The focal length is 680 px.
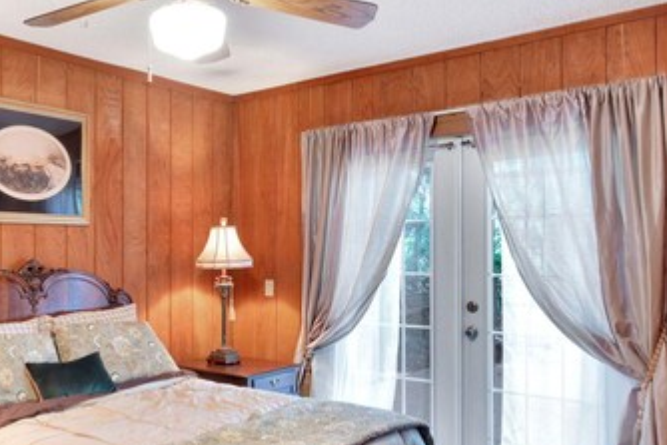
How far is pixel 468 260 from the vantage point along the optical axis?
13.6ft

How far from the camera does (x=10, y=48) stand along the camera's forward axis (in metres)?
3.52

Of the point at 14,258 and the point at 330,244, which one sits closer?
the point at 14,258

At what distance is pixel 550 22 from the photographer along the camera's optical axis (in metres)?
3.74

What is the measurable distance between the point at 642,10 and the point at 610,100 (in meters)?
0.43

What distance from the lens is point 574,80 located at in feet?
12.4

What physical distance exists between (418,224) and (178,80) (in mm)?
1851

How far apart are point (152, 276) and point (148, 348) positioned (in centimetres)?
84

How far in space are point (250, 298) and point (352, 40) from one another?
1.96 meters

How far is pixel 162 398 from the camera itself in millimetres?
3028

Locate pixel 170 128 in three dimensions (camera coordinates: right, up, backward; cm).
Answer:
(-111, 64, -453)

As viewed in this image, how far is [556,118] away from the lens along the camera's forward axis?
374cm

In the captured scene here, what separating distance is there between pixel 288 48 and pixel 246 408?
207 cm

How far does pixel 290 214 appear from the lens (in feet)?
15.4

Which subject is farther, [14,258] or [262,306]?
[262,306]

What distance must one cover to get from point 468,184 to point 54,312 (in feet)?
8.20

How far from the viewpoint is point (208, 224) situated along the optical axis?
4819mm

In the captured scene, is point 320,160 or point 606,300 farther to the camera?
point 320,160

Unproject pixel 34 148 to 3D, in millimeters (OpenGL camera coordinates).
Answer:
(-1673, 419, -3624)

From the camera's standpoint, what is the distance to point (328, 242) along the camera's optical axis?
14.4 feet

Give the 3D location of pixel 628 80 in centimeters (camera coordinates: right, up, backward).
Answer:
(138, 67, -360)
